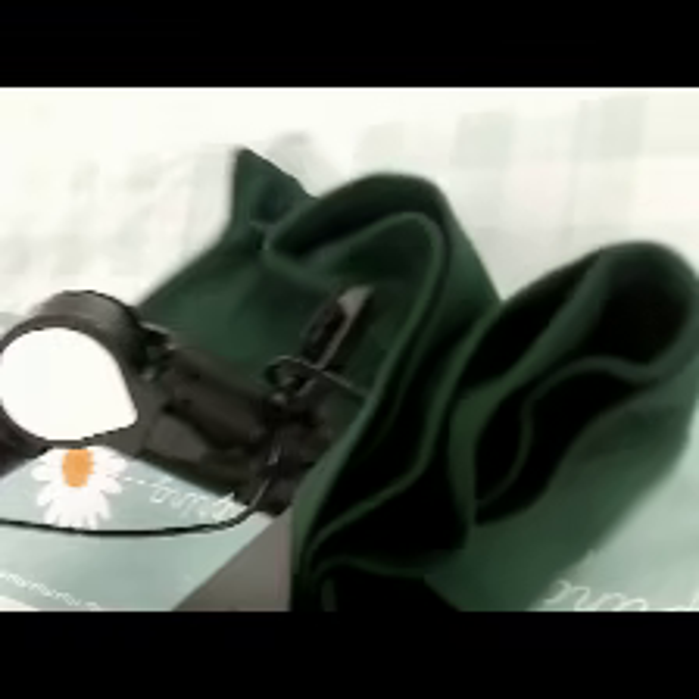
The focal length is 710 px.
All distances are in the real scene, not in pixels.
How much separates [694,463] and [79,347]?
13.18 inches

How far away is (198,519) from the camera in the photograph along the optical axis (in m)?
0.57

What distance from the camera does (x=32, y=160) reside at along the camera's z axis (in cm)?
74.0

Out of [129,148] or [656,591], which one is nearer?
[656,591]

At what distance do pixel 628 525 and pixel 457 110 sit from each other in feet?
0.96

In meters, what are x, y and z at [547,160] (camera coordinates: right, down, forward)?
(0.155, -0.145, 0.456)

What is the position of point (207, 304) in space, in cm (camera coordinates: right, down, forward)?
(-7.4, -6.5, 55.4)

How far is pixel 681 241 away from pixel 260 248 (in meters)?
0.28

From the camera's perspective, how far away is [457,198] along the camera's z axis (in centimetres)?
48.5

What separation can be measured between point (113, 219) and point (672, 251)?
18.40 inches

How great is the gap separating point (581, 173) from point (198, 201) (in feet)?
1.02

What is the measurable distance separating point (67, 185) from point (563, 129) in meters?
0.47

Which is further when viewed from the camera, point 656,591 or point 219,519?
point 219,519

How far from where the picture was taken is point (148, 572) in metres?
0.58

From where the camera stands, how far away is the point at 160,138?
0.64 m

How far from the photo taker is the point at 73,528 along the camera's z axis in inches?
25.11

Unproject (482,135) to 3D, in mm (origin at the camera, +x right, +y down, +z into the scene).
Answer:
(120, -169, 480)

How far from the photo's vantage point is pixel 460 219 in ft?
1.58

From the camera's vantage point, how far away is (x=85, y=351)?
14.55 inches

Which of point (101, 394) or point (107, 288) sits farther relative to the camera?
point (107, 288)

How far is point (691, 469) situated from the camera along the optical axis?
1.284 feet
